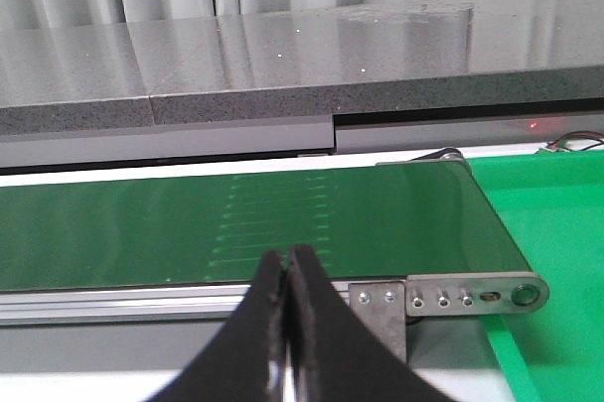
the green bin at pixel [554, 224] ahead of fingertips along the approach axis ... 0.280 metres
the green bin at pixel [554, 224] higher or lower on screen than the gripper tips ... Higher
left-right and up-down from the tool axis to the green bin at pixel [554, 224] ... Right by 0.237 metres and down by 0.140 metres
